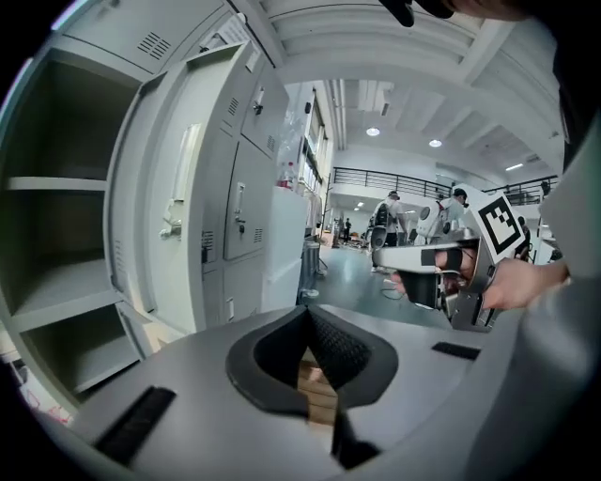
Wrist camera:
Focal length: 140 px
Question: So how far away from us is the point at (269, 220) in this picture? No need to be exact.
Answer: Close to 0.7 m.

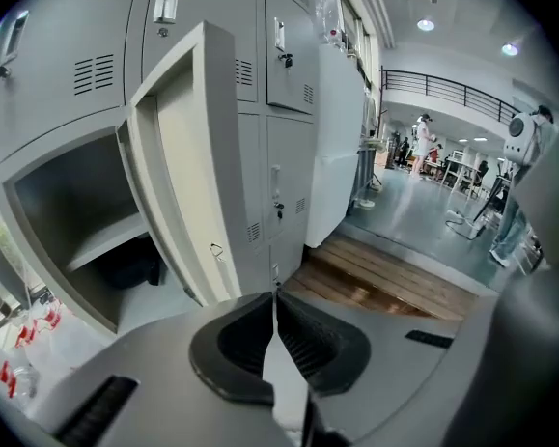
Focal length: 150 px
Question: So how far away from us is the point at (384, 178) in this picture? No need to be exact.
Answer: Close to 2.3 m.

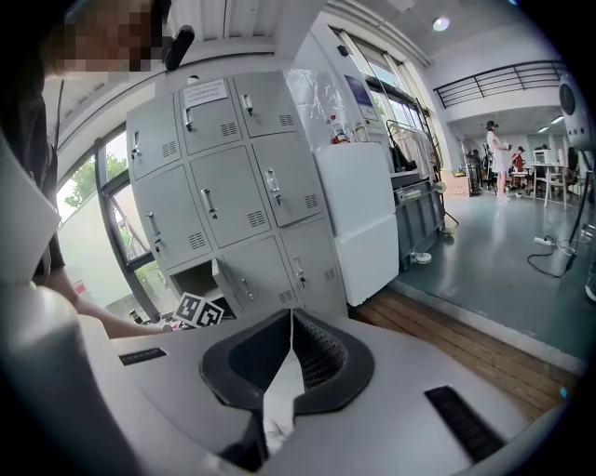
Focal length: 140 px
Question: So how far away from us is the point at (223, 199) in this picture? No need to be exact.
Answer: Close to 0.6 m.

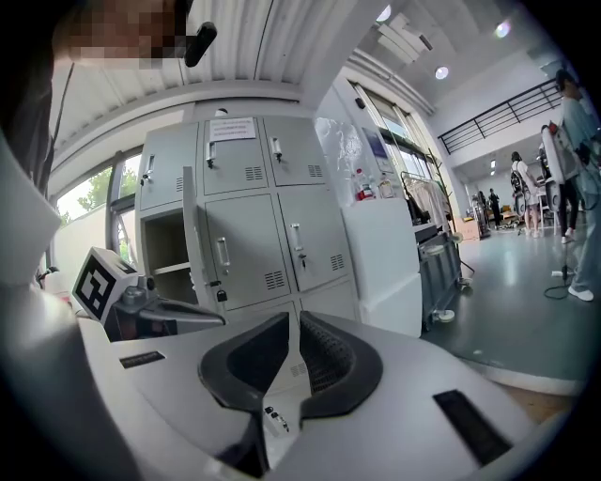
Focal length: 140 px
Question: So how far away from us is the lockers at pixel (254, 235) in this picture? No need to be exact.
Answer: Close to 0.5 m.

